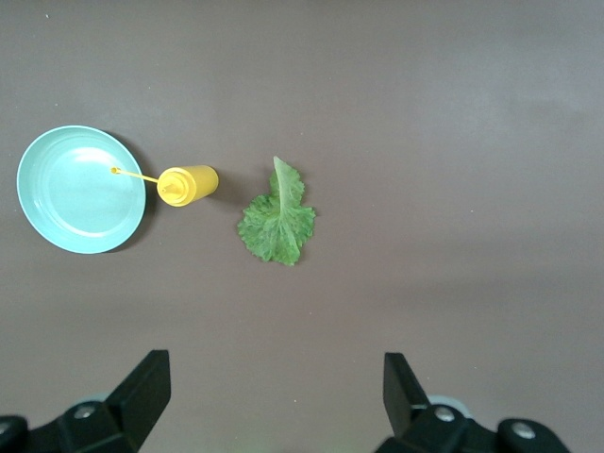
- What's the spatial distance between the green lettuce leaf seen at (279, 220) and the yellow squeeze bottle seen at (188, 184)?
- 0.175 meters
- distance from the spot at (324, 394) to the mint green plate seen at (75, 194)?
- 0.540 meters
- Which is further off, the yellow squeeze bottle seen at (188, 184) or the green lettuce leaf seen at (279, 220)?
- the green lettuce leaf
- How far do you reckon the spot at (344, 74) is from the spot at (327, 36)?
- 0.061 meters
